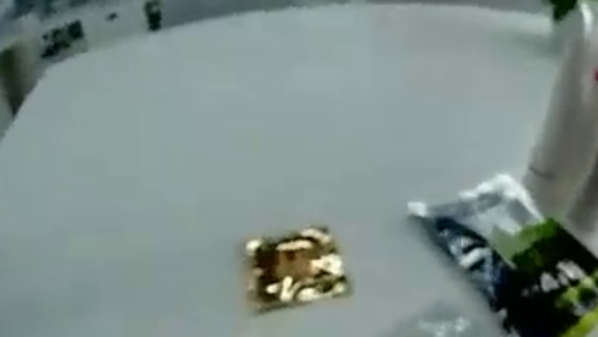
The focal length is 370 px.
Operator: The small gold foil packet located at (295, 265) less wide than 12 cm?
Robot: yes
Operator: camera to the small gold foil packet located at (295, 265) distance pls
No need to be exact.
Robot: around 10 in
